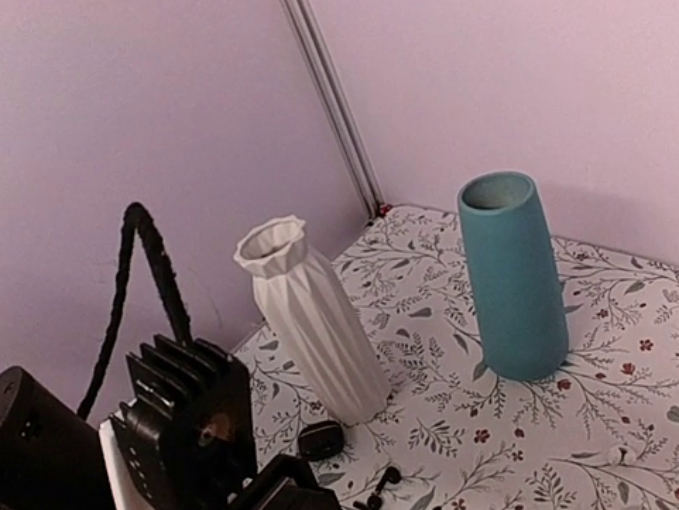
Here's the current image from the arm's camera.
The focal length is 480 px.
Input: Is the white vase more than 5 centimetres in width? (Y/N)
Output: Y
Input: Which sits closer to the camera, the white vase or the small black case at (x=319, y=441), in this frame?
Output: the white vase
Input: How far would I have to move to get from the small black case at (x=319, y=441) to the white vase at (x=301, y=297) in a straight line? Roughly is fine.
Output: 18 centimetres
